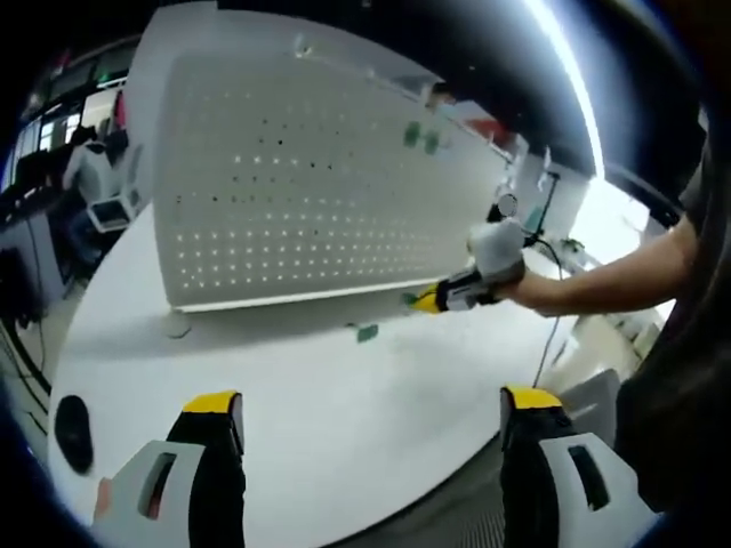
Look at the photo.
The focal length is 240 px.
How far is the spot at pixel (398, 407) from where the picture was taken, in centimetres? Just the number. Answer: 28
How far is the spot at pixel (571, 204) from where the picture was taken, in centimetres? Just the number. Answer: 351
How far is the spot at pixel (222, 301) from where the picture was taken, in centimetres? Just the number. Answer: 34
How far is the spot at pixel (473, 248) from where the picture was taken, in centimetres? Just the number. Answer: 28
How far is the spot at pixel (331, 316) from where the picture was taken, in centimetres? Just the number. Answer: 41
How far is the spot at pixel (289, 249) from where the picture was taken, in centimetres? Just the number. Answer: 36
